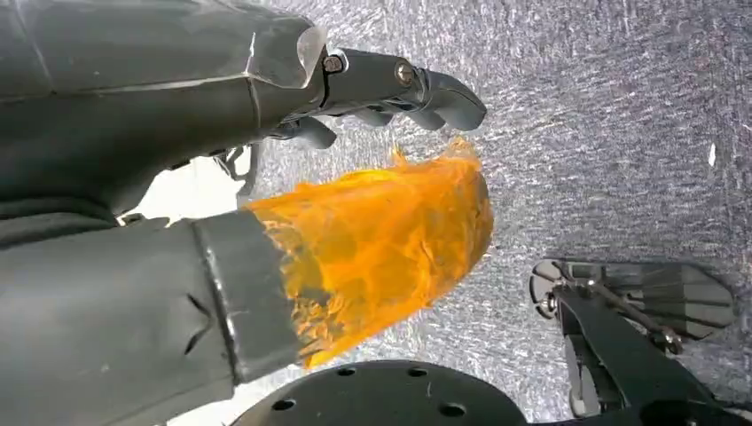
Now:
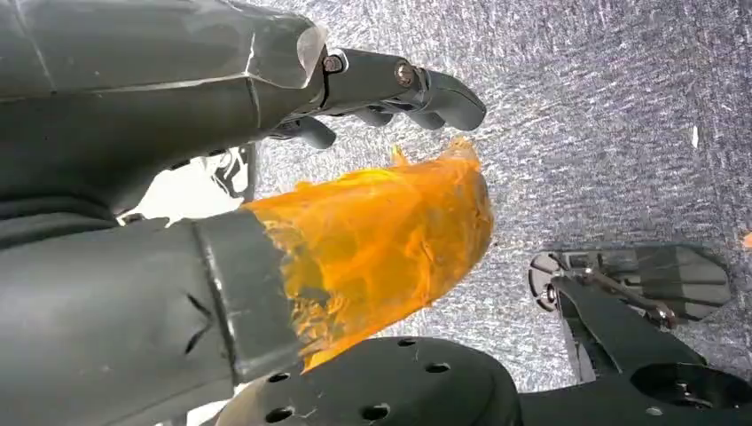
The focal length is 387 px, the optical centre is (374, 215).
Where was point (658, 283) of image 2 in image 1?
[660, 300]
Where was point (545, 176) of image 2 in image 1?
[554, 182]
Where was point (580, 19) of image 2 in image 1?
[603, 25]
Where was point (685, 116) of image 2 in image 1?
[703, 133]
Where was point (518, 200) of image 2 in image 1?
[524, 205]
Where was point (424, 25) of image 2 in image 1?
[440, 18]
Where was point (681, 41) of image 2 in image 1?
[707, 55]
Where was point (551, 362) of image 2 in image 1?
[545, 368]
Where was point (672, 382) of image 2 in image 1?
[682, 420]
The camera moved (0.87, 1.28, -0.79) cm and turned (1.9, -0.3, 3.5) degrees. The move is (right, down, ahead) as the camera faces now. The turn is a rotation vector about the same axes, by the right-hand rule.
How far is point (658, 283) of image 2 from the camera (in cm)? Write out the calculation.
Match in image 1: (660, 300)
Lens distortion: small
Without the rotation = (660, 300) rotated by (-1.9, 0.3, -3.5) degrees = (670, 296)
Disparity in y = 296 − 283 = 13 px
Pixels from centre = 296 − 215 = 81 px
Depth = (focal length × move down − pixels from centre × move ahead) ÷ disparity = (387 × 1.28 − 81 × (-0.79)) ÷ 13 = (495.36 − (-63.99)) ÷ 13 = 559.35 ÷ 13 = 43.0 cm
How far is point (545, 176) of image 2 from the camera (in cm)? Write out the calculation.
Match in image 1: (554, 182)
Lens distortion: small
Without the rotation = (554, 182) rotated by (-1.9, 0.3, -3.5) degrees = (554, 184)
Disparity in x = 554 − 545 = 9 px, too small to triangulate
Depth ≈ 52.9 cm
